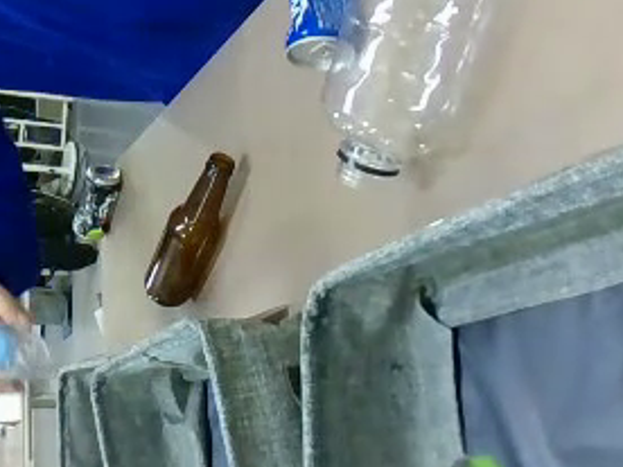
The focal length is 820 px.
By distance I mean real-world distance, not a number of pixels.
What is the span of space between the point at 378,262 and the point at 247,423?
0.186m

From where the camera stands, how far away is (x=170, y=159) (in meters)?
0.969

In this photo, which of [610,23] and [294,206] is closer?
[610,23]

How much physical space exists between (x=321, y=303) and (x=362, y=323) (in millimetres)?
37

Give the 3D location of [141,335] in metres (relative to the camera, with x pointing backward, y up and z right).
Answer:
(-1.039, -0.133, -0.221)

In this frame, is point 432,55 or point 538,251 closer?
point 538,251

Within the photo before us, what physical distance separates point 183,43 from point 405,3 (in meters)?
0.381

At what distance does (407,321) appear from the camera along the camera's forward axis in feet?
1.617

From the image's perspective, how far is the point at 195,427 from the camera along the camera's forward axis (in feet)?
2.617

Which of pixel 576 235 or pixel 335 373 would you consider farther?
pixel 335 373

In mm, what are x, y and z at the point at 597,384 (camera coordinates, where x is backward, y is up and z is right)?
(-376, -72, 140)

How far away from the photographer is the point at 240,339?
0.558 meters

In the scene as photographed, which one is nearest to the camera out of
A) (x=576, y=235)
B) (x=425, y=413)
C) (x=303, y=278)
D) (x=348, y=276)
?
(x=576, y=235)

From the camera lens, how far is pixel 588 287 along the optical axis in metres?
0.384

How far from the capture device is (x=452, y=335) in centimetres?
47.4

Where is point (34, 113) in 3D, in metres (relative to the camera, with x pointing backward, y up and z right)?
(-4.917, 0.770, -1.744)

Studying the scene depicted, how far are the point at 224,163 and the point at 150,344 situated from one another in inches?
7.98

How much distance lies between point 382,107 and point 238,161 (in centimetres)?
24.5

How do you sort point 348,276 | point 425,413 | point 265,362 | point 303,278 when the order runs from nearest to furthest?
point 348,276, point 425,413, point 265,362, point 303,278

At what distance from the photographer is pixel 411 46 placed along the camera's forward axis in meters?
0.543

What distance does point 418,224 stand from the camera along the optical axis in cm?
52.7

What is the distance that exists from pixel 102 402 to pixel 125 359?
0.327 feet

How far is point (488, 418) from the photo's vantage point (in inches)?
17.45
